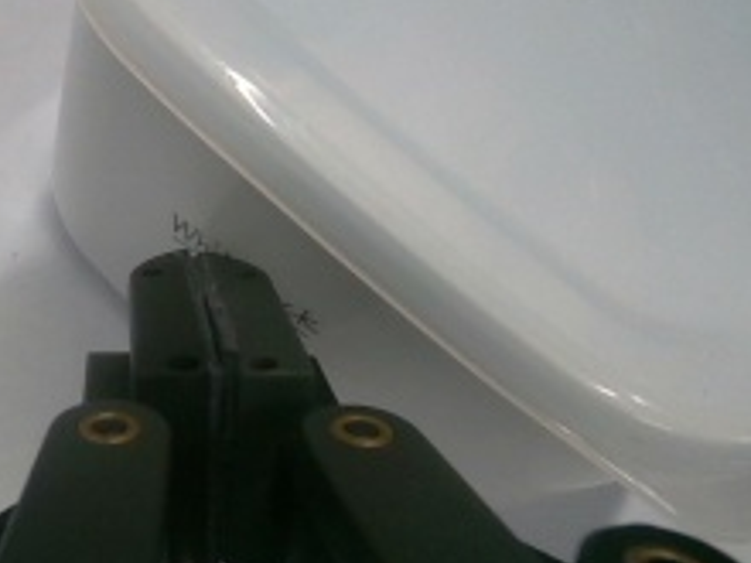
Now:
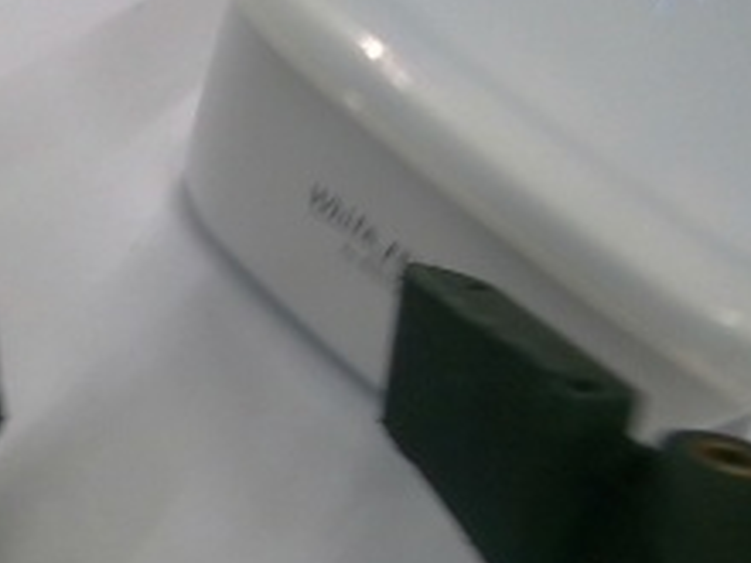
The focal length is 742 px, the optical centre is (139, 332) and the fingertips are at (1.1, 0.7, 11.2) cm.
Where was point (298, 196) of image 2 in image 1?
[162, 222]
